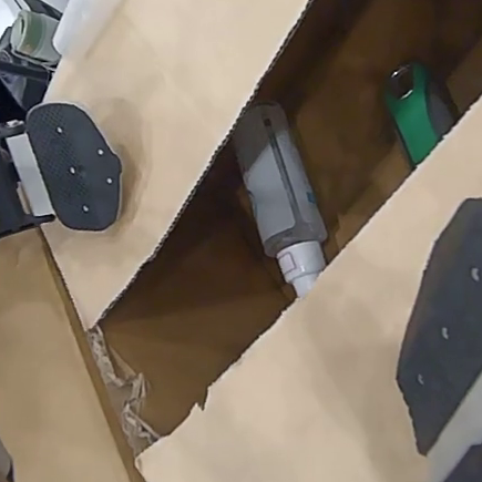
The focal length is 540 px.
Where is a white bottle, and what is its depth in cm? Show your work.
Pixel: (283, 204)
Opposite edges: (252, 208), (311, 190)
Size in the image = √((311 − 252)² + (208 − 190)²) = 62 px
True size ≈ 3.6 cm
Distance = focal length × true size ÷ size in the image = 540 × 3.6 ÷ 62 = 31.4 cm
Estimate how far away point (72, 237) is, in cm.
25.4
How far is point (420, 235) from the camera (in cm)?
13.1
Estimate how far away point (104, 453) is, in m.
0.21
